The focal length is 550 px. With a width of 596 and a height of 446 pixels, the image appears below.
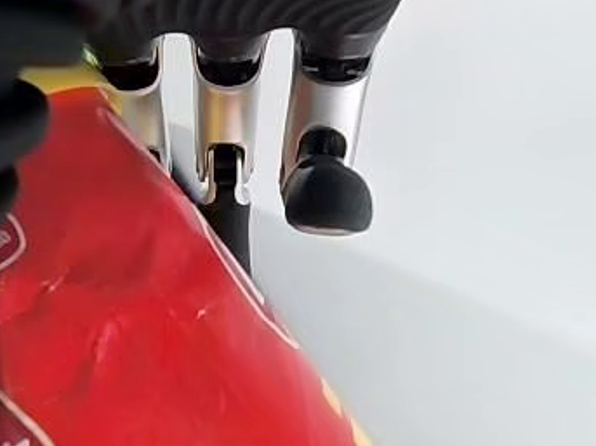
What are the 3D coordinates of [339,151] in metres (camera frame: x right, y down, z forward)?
(0.010, -0.018, 0.139)

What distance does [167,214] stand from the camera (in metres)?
0.109

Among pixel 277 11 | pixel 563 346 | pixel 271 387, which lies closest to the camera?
pixel 277 11

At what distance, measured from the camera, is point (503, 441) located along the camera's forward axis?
99.6cm

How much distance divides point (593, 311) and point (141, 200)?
1.034 m

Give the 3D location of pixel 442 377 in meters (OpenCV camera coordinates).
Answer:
(0.247, 0.273, 1.033)

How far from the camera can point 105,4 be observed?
7.0 centimetres

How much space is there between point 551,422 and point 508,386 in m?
0.080

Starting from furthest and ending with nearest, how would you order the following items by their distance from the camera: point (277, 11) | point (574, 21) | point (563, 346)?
point (563, 346) > point (574, 21) > point (277, 11)

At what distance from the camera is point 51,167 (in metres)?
0.103

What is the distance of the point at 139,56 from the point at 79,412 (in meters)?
0.074

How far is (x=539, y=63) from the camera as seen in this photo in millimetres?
771

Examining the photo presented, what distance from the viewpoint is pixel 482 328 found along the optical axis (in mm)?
1029

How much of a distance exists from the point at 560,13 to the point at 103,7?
0.777 meters

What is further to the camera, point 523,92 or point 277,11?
point 523,92

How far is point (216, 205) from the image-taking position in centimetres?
16.1

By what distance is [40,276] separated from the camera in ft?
0.312

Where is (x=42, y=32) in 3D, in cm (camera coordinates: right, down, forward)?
(-3.1, -2.3, 6.2)

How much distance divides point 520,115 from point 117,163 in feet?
2.622

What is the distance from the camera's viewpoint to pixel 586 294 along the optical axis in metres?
0.999

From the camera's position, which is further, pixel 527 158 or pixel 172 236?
pixel 527 158

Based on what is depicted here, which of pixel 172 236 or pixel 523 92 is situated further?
pixel 523 92

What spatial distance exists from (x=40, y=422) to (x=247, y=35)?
75mm
